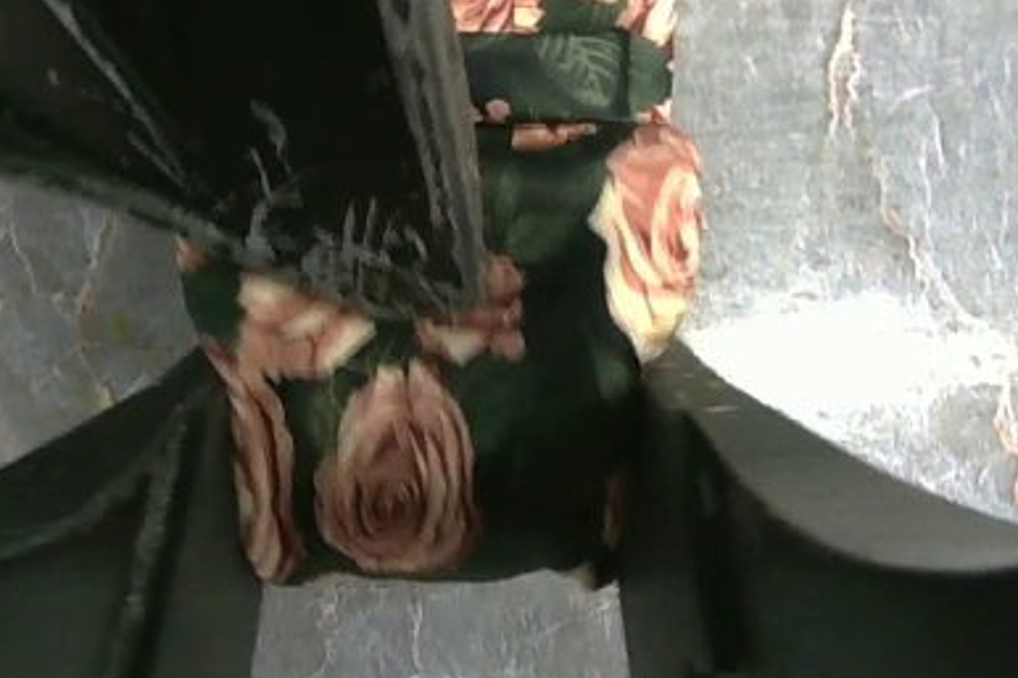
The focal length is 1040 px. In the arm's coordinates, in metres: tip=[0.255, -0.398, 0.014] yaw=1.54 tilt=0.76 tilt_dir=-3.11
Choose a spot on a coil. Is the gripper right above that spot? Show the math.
Coil: at (391, 492)
Where the gripper would land: (444, 320)
Gap right in the image ≈ -0.003 m
Gap up in the image ≈ -0.009 m
Image right, in the arm's axes = (cos(yaw), sin(yaw)) = (cos(1.54), sin(1.54)) = (0.031, 1.000)
Image up, in the arm's axes = (-sin(yaw), cos(yaw)) = (-1.000, 0.031)
Move = gap right · image right + gap up · image up = -0.003 · (0.031, 1.000) + (-0.009) · (-1.000, 0.031) = (0.009, -0.003) m
Goal = tip + move = (0.255, -0.398) + (0.009, -0.003) = (0.264, -0.401) m
Distance to move = √(0.009² + (-0.003)²) = 0.009 m
Lined up (within 0.02 m)? 0.009 < 0.02, so yes
